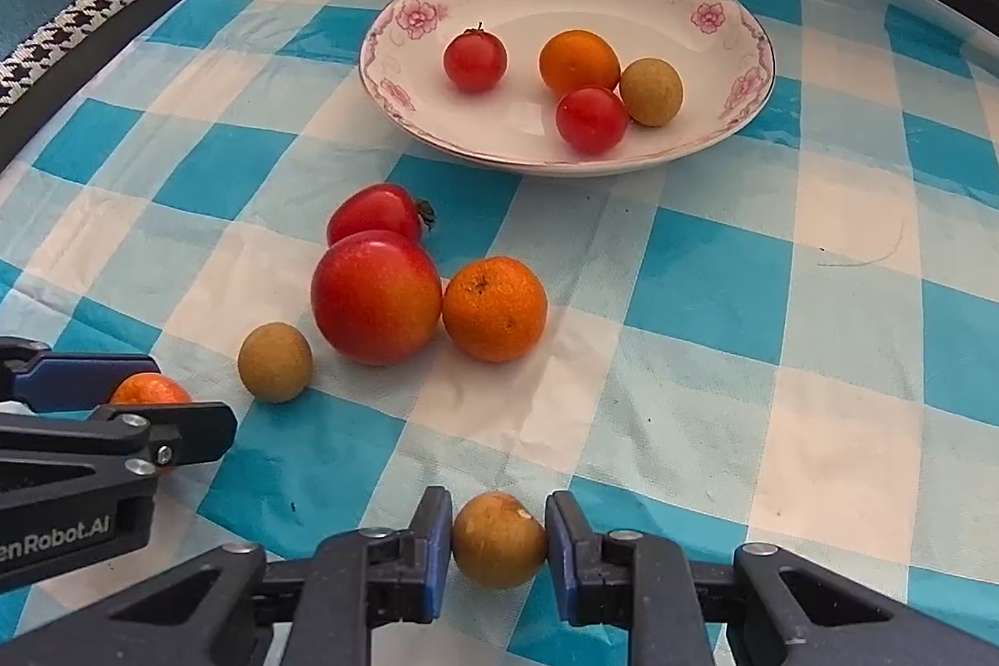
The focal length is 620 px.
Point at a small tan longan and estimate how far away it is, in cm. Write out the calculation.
Location: (496, 535)
Endpoints: (462, 508), (531, 577)
Size in pixels = √((531 − 462)² + (577 − 508)²) = 98 px
Real size ≈ 2.2 cm
Depth = focal length × real size ÷ size in pixels = 620 × 2.2 ÷ 98 = 13.9 cm
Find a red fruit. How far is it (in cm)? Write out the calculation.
Location: (375, 295)
Endpoints: (376, 231), (376, 365)
Size in pixels = 365 − 231 = 134 px
Real size ≈ 4.2 cm
Depth = focal length × real size ÷ size in pixels = 620 × 4.2 ÷ 134 = 19.4 cm
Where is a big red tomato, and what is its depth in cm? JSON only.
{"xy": [588, 117], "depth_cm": 22.0}
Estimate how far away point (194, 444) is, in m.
0.158
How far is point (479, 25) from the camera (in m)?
0.284
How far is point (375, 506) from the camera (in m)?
0.183
